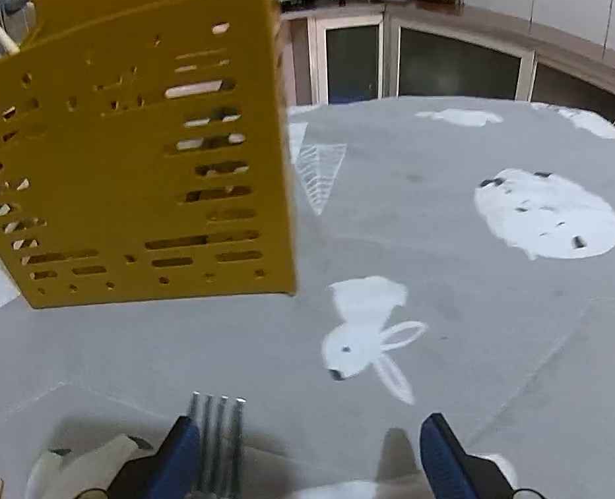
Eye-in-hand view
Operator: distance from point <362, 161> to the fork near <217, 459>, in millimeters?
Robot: 207
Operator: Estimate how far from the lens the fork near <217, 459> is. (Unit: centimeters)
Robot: 12.4
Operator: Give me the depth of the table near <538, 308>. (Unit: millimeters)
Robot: 168
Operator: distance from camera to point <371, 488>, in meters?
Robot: 0.114
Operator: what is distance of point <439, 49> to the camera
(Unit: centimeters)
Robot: 117.0
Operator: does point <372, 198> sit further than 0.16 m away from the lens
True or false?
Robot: True
